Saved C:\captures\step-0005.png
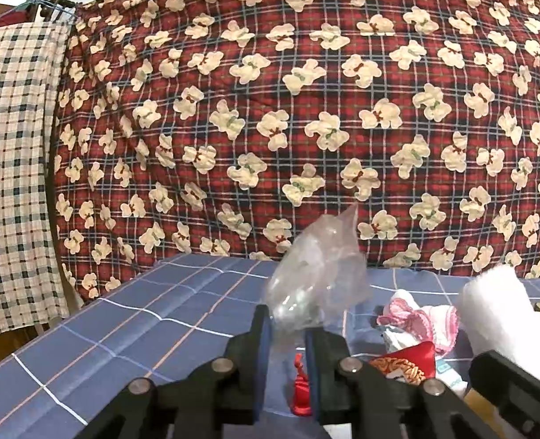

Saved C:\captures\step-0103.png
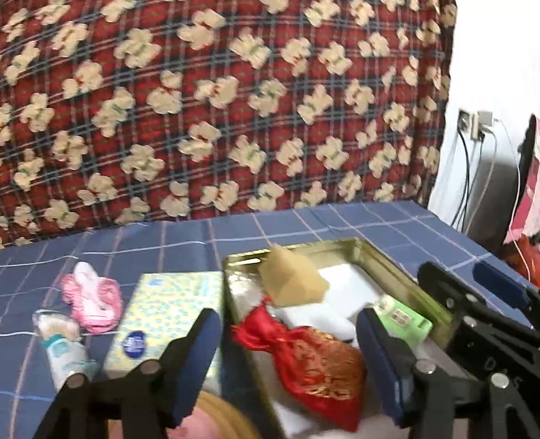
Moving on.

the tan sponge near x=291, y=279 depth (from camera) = 25.7 centimeters
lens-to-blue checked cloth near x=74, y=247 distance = 40.0 centimeters
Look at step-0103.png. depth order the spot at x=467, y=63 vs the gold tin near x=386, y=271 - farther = the spot at x=467, y=63
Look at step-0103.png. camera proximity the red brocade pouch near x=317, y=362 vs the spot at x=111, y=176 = the red brocade pouch near x=317, y=362
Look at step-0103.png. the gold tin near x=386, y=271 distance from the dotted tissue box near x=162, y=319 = 26.3 centimeters
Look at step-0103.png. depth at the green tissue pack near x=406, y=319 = 23.8 centimeters
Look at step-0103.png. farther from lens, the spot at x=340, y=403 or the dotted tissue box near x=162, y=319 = the dotted tissue box near x=162, y=319
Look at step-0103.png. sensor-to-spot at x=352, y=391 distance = 15.2 centimeters
